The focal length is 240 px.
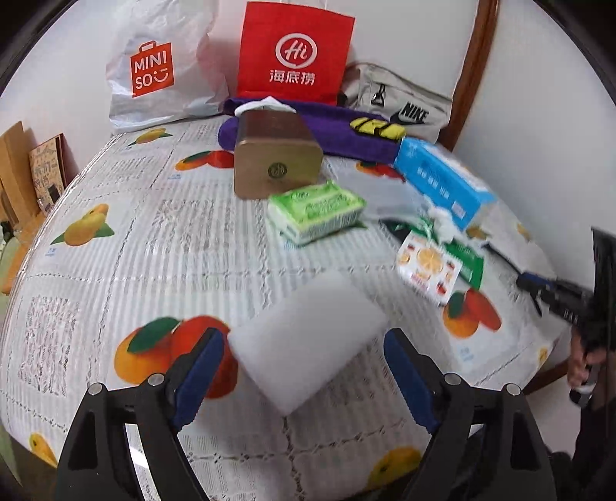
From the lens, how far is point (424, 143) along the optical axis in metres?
0.301

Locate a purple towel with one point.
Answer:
(338, 131)

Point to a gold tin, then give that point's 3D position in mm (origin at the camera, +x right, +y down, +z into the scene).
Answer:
(277, 162), at (-24, -94, 197)

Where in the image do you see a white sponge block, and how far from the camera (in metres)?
[308,332], 0.117 metres

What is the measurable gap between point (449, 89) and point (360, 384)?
0.922 m

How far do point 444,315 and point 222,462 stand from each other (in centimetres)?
19.3

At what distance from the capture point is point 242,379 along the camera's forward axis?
12.1 centimetres

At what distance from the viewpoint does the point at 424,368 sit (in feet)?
0.243

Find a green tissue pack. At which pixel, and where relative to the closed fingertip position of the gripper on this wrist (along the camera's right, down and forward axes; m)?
[315,208], offset (0.009, -0.080, 0.050)

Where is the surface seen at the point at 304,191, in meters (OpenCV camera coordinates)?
(0.000, -0.064, 0.193)

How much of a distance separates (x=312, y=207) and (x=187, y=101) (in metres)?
0.365

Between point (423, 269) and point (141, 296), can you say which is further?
point (423, 269)

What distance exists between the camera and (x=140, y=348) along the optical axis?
0.379ft

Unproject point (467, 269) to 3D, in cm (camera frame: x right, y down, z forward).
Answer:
(16.9, 0.2, 20.3)

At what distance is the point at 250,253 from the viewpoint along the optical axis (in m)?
0.177

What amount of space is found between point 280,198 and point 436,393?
6.92 inches

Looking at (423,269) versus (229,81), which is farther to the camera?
(229,81)

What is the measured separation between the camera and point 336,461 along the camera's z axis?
0.318 feet

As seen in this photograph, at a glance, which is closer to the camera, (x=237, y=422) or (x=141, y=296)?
(x=237, y=422)

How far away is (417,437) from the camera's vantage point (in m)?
0.108

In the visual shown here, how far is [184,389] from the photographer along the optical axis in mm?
65

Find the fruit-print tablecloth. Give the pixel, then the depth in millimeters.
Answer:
[161, 239], 170 millimeters
